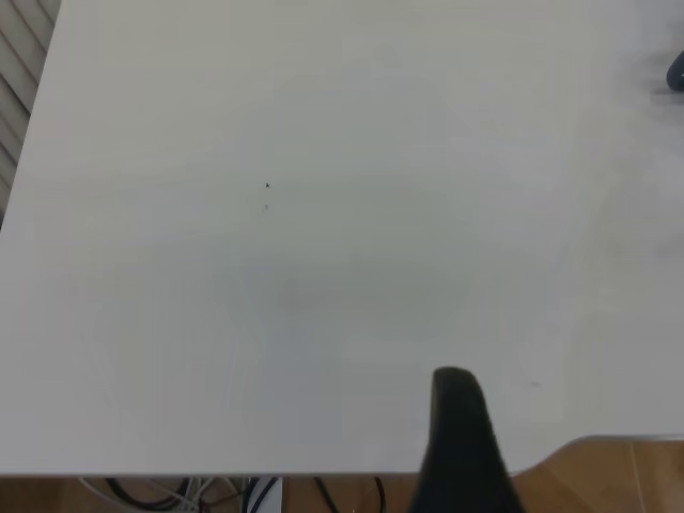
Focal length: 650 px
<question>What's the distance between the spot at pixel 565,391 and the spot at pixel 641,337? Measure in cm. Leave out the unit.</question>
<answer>7.2</answer>
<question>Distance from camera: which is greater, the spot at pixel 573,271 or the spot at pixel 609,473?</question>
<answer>spot at pixel 609,473</answer>
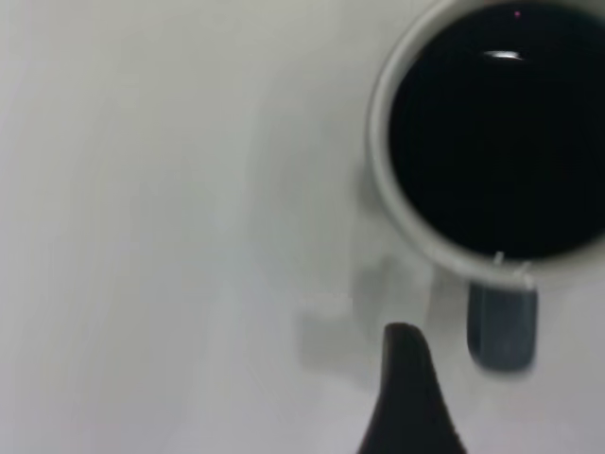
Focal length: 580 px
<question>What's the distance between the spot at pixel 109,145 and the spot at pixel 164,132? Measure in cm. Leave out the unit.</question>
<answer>3.0</answer>
